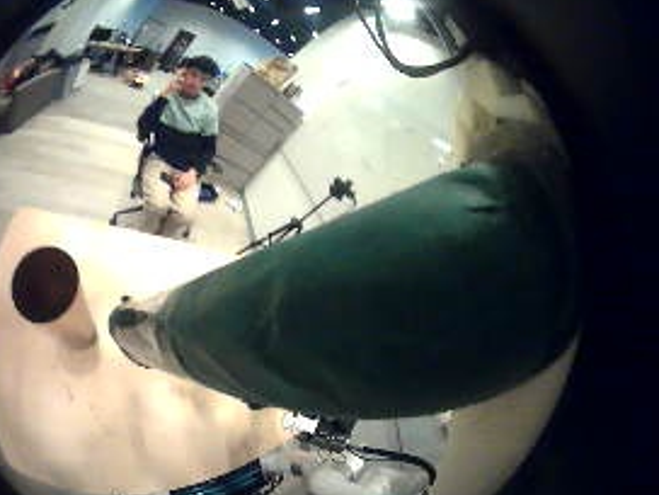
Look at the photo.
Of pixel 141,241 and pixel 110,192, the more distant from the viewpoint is pixel 110,192.
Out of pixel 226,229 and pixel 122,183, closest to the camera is pixel 122,183.
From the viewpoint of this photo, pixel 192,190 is 864 millimetres away.
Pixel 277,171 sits 2028 millimetres from the camera.
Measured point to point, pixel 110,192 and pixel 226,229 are 1236 millimetres apart.
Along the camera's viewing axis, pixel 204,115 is 781 millimetres out.
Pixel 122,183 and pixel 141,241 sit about 1392 millimetres from each other.
